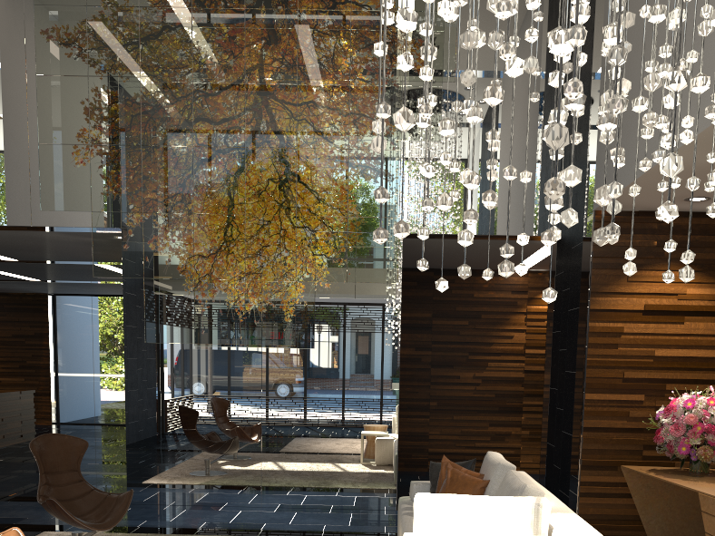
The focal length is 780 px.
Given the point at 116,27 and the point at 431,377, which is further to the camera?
the point at 431,377

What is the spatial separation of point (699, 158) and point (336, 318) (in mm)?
3955

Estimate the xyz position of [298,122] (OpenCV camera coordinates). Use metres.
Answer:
(-0.51, -1.21, 7.28)

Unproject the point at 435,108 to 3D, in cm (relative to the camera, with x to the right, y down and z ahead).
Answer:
(76, -150, 820)

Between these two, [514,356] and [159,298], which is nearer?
[159,298]

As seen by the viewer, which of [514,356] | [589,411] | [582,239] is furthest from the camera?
[514,356]

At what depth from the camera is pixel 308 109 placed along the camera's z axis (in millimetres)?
7296

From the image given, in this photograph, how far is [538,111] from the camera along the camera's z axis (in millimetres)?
8159

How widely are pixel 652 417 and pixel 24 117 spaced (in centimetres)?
661

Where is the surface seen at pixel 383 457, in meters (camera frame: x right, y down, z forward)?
(0.26, 1.91, 7.83)

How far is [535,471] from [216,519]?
16.9ft

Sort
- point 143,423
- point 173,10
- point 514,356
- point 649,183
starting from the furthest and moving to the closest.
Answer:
point 514,356
point 143,423
point 173,10
point 649,183

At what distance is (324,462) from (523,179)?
5.89 metres

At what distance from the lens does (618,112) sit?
4.94 ft

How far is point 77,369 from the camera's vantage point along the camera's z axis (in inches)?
678

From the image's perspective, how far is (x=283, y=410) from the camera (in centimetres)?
792

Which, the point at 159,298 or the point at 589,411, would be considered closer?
the point at 589,411

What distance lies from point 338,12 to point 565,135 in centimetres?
615

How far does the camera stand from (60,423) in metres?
17.1

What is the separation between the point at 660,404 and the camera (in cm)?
643

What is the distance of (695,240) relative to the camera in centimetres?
659

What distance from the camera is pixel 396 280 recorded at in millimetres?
7104

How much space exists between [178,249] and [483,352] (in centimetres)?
504
